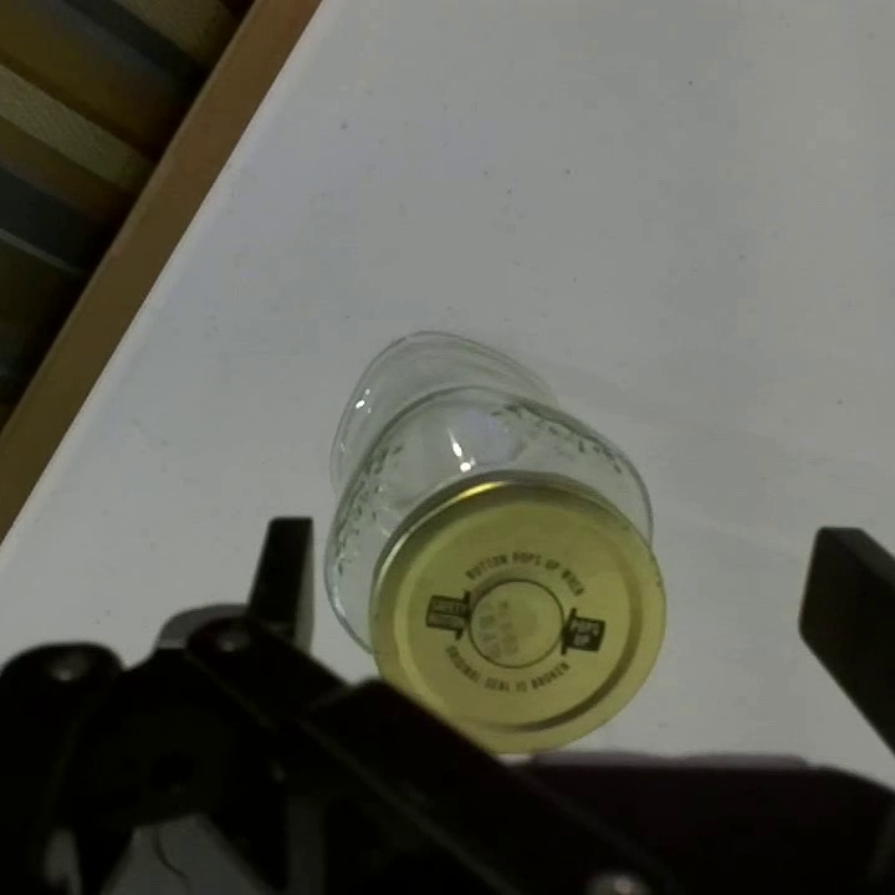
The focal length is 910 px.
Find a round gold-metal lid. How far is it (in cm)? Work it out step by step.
Position in the image: (517, 594)
Edges: (403, 526), (638, 688)
Span in the image = sqrt((638 - 403)^2 + (688 - 526)^2) = 285 px
Real span: about 6.4 cm
Distance from the camera = focal length * real span / span in the image = 910 * 6.4 / 285 = 20.4 cm
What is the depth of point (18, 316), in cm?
39.9
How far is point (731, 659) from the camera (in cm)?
40.7
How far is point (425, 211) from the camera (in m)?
0.352
